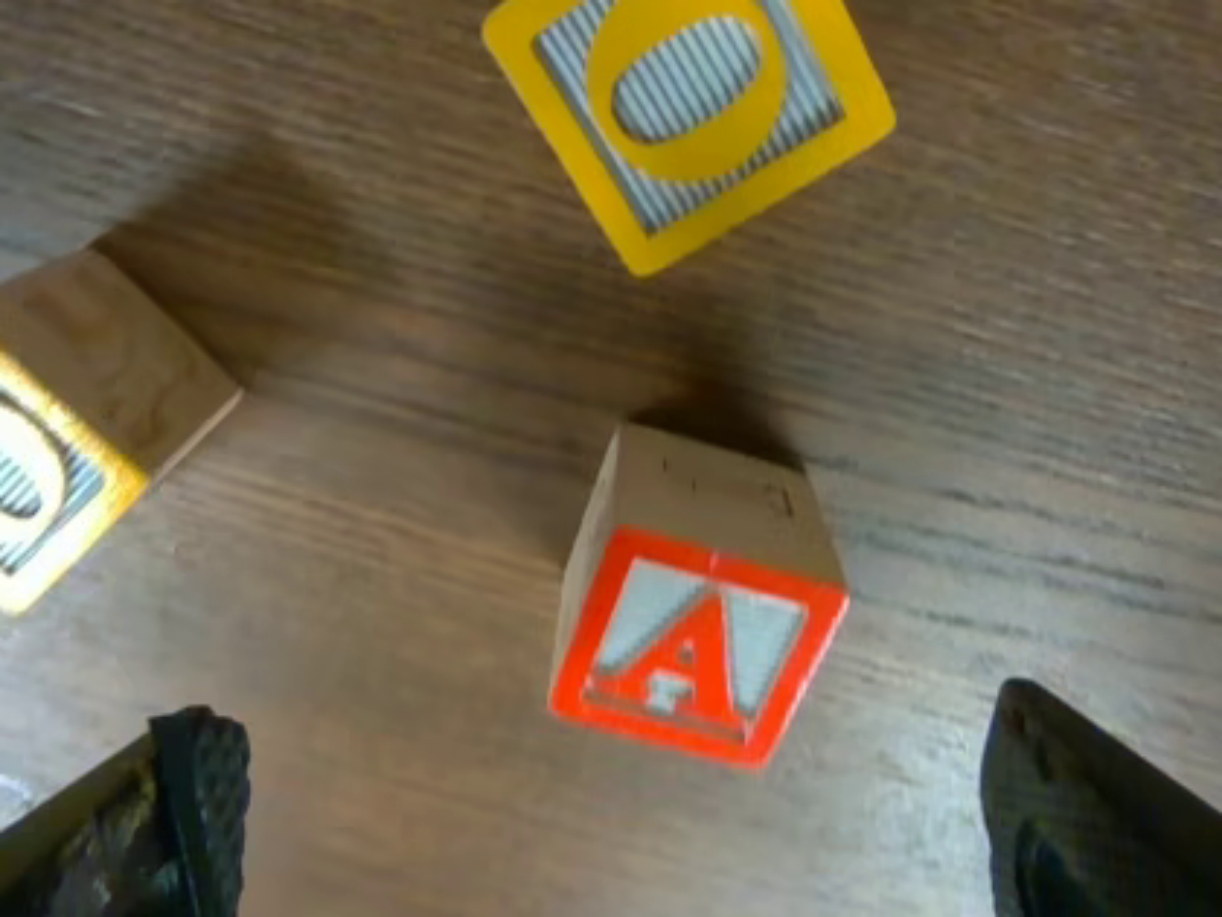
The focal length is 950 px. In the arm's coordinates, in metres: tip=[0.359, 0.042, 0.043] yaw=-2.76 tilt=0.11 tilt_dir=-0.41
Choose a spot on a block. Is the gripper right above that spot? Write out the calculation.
Block: at (676, 45)
Spot straight below the gripper: (589, 628)
Error right in the image: about 0.008 m
Error up in the image: about 0.067 m
Image right, in the arm's axes = (cos(yaw), sin(yaw)) = (cos(-2.76), sin(-2.76)) = (-0.928, -0.372)
Image up, in the arm's axes = (-sin(yaw), cos(yaw)) = (0.372, -0.928)
Move = error right * image right + error up * image up = 0.008 * (-0.928, -0.372) + 0.067 * (0.372, -0.928) = (0.018, -0.065) m
New position = tip + move = (0.359, 0.042) + (0.018, -0.065) = (0.377, -0.023) m
Length of the move = sqrt(0.018^2 + (-0.065)^2) = 0.067 m
Lined up (within 0.02 m)? 0.067 >= 0.02, so no
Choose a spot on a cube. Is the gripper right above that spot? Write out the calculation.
Cube: at (702, 577)
Spot straight below the gripper: (589, 628)
Error right in the image: about 0.013 m
Error up in the image: about 0.009 m
Image right, in the arm's axes = (cos(yaw), sin(yaw)) = (cos(-2.76), sin(-2.76)) = (-0.928, -0.372)
Image up, in the arm's axes = (-sin(yaw), cos(yaw)) = (0.372, -0.928)
Move = error right * image right + error up * image up = 0.013 * (-0.928, -0.372) + 0.009 * (0.372, -0.928) = (-0.009, -0.013) m
New position = tip + move = (0.359, 0.042) + (-0.009, -0.013) = (0.350, 0.029) m
Length of the move = sqrt((-0.009)^2 + (-0.013)^2) = 0.016 m
Lined up (within 0.02 m)? 0.016 < 0.02, so yes
